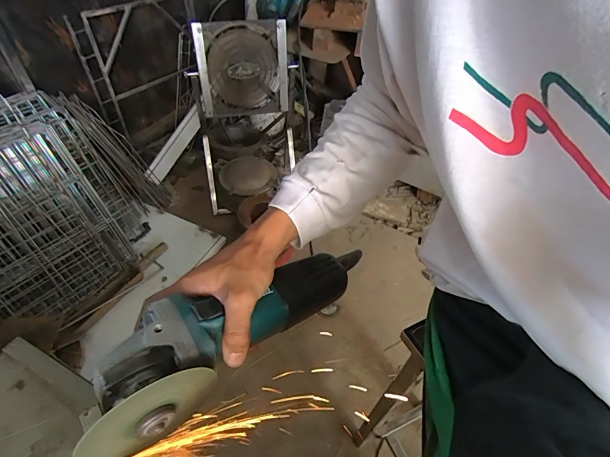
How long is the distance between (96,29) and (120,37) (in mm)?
83

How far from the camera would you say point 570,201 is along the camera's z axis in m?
0.21

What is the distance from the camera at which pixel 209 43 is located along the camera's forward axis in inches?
42.82

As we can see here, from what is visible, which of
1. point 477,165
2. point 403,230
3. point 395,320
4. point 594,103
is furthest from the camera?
point 403,230

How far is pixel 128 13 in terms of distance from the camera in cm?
123.1

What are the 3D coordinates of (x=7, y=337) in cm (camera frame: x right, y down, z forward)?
(-71.8, 26.3, 80.5)

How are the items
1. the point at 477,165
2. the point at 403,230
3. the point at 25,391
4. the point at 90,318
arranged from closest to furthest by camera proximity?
1. the point at 477,165
2. the point at 25,391
3. the point at 90,318
4. the point at 403,230

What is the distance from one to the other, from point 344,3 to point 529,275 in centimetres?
126.9

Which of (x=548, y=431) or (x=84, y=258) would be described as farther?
(x=84, y=258)

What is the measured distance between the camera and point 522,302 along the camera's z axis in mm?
235

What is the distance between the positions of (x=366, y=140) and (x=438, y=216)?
105 mm

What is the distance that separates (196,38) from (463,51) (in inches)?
42.38

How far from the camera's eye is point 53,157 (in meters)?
0.99

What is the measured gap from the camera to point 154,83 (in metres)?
1.40

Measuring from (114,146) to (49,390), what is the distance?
980 mm

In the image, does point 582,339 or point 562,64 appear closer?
point 562,64

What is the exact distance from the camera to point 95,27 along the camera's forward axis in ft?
3.78

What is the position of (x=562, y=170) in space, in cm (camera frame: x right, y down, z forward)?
(14.0, -3.2, 20.1)

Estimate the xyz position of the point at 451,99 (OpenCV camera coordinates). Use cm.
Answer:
(8.7, -7.8, 21.6)

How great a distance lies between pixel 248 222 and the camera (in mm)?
1168

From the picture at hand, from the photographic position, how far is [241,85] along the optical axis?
1.16 m

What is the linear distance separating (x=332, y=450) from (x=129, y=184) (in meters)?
1.11

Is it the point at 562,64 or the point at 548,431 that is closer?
the point at 562,64
